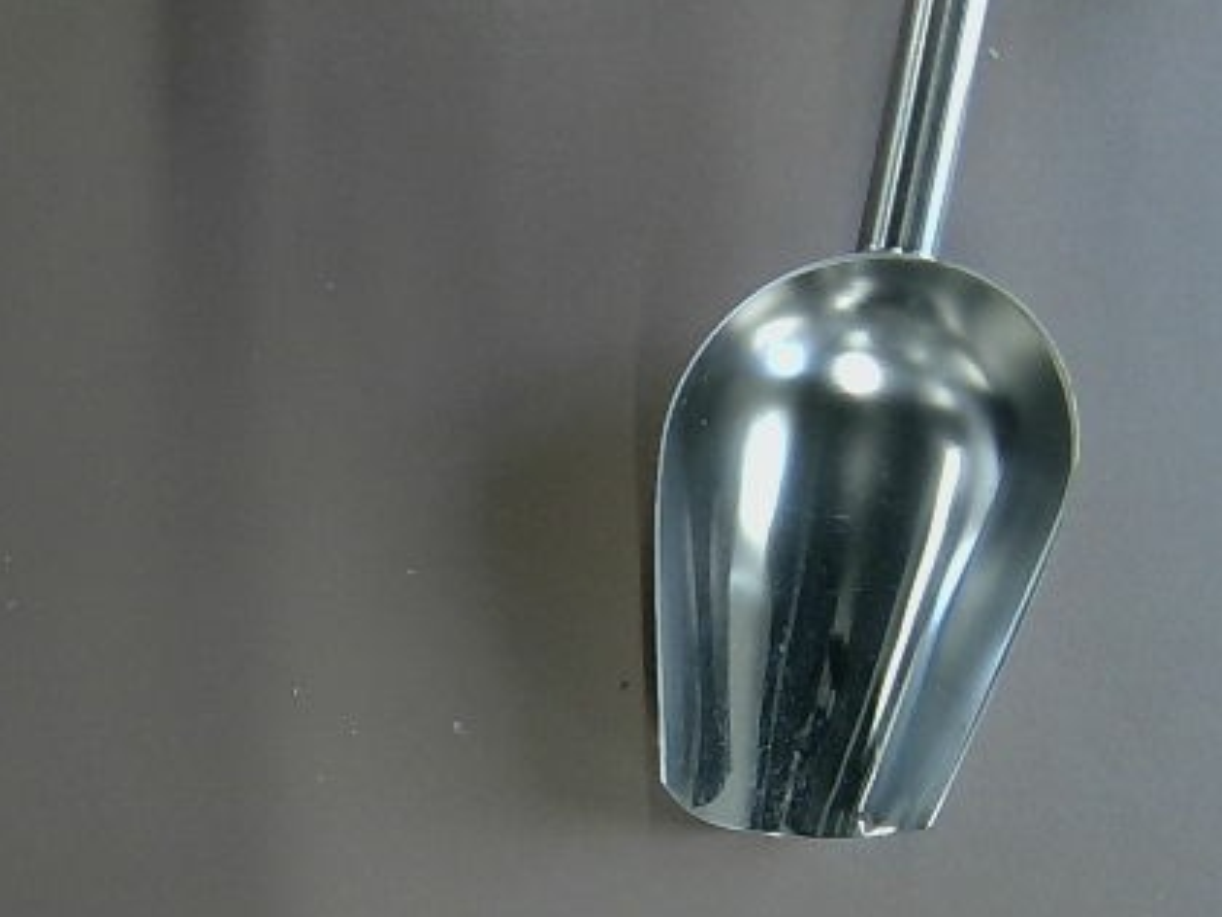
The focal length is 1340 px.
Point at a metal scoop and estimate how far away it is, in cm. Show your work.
Pixel: (871, 423)
Endpoints: (726, 324), (1074, 454)
Size in the image = √((1074 - 726)² + (454 - 324)²) = 371 px
True size ≈ 8.7 cm
Depth = focal length · true size / size in the image = 1340 · 8.7 / 371 = 31.4 cm
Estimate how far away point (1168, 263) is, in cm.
35.2
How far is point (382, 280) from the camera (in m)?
0.351
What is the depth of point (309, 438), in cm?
35.2
